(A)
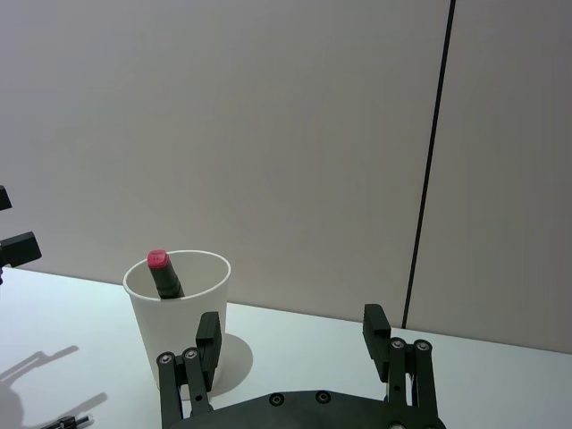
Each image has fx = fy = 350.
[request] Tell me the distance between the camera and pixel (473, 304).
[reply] Approximately 40.4 cm.
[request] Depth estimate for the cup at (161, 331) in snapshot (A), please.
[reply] Approximately 27.8 cm.
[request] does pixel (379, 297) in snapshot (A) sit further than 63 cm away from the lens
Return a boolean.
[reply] False
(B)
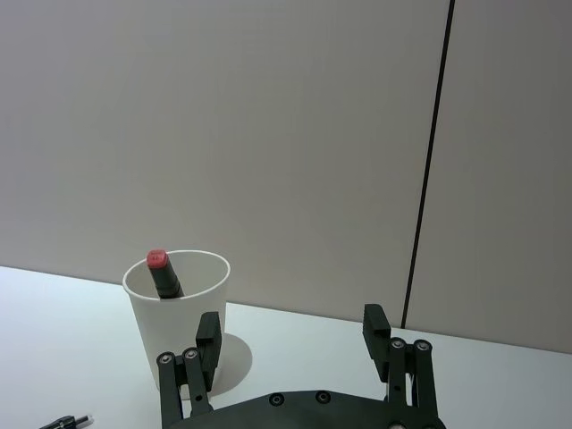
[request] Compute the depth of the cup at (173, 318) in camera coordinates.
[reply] Approximately 27.2 cm.
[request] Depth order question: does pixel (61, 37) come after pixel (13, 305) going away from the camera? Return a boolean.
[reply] False
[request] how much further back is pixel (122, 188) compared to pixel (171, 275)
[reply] Approximately 19.4 cm.
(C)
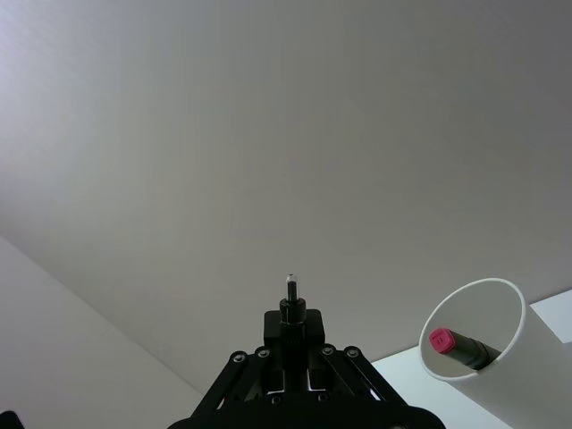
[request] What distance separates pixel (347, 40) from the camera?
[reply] Approximately 29.8 cm.
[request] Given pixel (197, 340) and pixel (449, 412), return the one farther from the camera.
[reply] Pixel (197, 340).
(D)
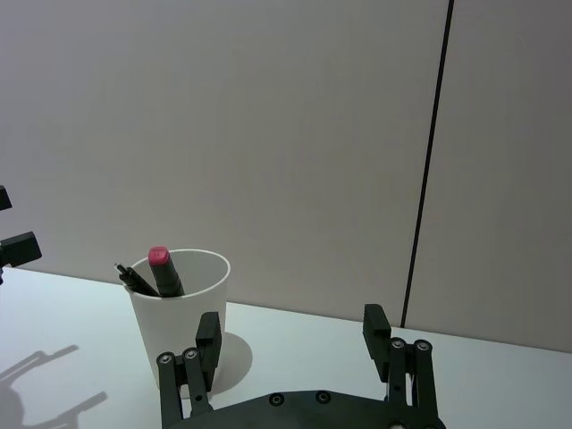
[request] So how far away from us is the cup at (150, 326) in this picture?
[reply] Approximately 28.1 cm.
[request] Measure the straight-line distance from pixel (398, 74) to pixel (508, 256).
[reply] Approximately 22.4 cm.
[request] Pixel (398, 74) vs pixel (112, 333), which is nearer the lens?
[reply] Pixel (398, 74).
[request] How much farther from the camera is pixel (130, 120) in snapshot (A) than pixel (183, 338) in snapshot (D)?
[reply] 12.9 cm.
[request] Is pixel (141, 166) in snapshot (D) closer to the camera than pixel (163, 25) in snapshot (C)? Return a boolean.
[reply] False
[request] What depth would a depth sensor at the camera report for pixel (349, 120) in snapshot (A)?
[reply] Approximately 35.4 cm.
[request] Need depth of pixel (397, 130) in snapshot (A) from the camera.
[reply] Approximately 34.7 cm.
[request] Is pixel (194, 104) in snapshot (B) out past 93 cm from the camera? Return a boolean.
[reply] False
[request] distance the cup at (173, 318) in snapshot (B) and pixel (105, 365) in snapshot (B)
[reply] Approximately 14.8 cm.
